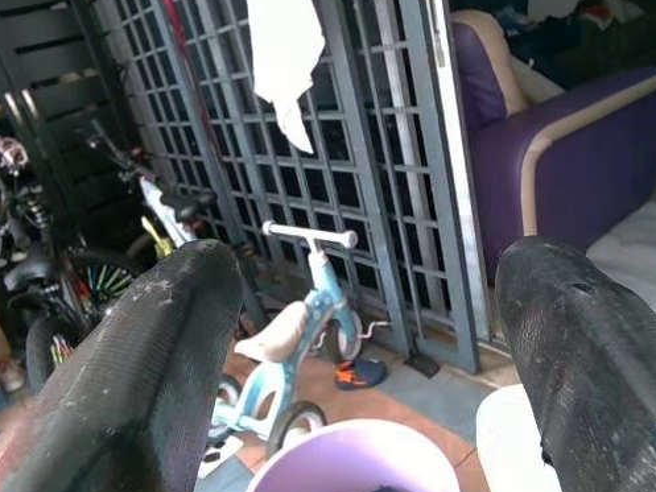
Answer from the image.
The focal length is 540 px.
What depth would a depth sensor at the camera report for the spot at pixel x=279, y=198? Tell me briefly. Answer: Roughly 5.3ft.
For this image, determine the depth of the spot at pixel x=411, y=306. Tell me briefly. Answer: Its depth is about 4.5ft.
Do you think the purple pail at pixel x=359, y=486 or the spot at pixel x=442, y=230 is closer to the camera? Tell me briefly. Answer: The nearer one is the purple pail at pixel x=359, y=486.
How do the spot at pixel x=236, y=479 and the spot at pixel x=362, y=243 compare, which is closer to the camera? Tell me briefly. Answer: The closer one is the spot at pixel x=236, y=479.
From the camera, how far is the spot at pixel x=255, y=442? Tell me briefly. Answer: The camera is 4.2ft from the spot at pixel x=255, y=442.
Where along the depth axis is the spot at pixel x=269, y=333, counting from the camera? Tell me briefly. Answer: About 4.0ft from the camera.
